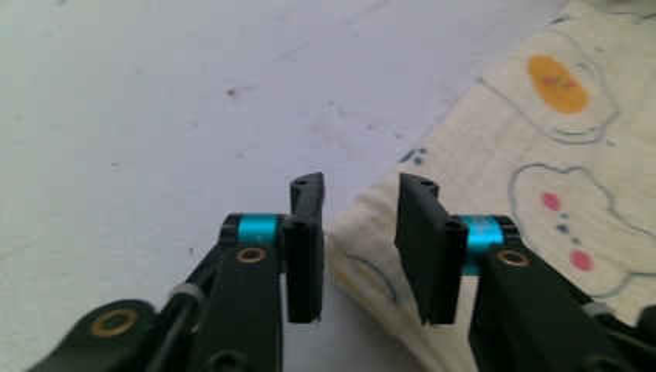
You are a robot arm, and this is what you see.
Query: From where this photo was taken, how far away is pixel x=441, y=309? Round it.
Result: 7 cm
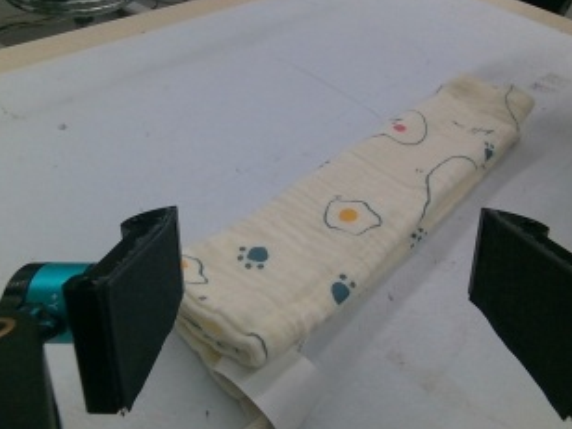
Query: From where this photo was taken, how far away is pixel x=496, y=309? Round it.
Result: 9 cm
